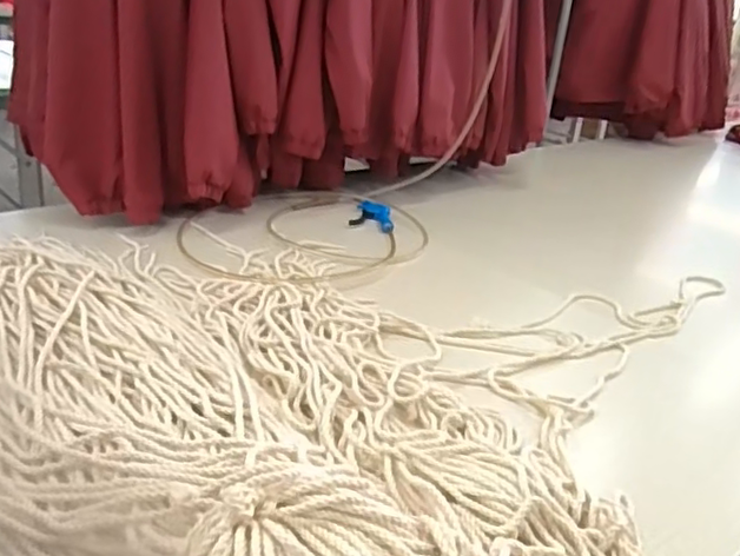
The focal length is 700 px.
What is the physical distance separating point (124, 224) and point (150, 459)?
0.660m

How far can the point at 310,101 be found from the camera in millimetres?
1311

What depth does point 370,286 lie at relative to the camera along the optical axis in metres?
1.104

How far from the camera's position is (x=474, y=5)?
1.538 metres

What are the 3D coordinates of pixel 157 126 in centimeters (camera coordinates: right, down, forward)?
(-36.2, -25.8, 119.6)

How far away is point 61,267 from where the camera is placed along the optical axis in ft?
3.118

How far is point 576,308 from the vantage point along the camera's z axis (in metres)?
1.110

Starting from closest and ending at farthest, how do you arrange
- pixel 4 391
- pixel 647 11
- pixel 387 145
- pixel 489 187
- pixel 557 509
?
pixel 557 509
pixel 4 391
pixel 387 145
pixel 489 187
pixel 647 11

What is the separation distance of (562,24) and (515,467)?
1901mm

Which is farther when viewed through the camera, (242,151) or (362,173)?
(362,173)

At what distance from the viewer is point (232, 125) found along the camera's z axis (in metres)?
1.236

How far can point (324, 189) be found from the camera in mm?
1512

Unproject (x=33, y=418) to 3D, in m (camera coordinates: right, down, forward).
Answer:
(-0.321, 0.134, 0.671)

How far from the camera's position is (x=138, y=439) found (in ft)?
2.085

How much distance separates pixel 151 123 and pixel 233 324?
0.461 metres

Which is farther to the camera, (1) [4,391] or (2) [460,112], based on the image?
(2) [460,112]

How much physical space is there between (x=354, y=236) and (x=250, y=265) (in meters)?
0.244

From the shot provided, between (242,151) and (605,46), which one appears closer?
(242,151)

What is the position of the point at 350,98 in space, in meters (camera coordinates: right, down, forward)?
(-0.037, -0.342, 1.338)

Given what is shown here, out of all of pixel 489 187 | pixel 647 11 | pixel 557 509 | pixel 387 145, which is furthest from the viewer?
pixel 647 11

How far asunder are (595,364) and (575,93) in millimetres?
1560

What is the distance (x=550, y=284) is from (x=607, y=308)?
21.1cm

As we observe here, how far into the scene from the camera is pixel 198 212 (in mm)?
1306
